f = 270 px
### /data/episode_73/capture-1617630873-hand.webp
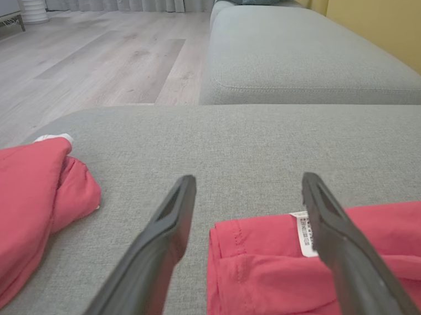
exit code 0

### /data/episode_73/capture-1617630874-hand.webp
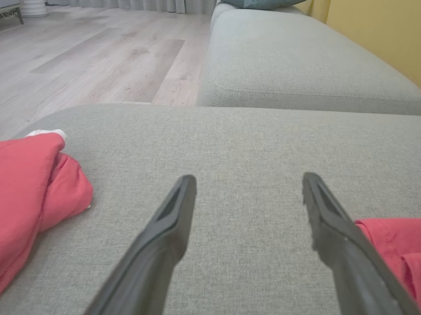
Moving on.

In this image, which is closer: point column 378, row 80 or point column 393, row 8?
point column 378, row 80
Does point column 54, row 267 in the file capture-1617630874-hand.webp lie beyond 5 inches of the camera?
Yes
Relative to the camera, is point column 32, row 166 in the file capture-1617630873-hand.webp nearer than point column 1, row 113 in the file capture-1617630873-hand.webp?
Yes
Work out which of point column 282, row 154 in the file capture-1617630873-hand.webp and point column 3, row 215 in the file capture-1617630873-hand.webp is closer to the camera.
point column 3, row 215 in the file capture-1617630873-hand.webp
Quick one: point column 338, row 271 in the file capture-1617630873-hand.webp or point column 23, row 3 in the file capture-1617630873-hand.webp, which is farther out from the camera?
point column 23, row 3 in the file capture-1617630873-hand.webp
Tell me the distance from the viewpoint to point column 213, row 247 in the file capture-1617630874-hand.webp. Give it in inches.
8.2
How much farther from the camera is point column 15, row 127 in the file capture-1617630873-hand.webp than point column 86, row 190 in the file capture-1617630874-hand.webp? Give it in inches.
36.0
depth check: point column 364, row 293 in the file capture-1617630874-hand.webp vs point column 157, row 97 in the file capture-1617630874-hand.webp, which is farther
point column 157, row 97 in the file capture-1617630874-hand.webp
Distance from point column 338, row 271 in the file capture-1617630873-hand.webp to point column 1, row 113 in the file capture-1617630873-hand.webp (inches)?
59.9
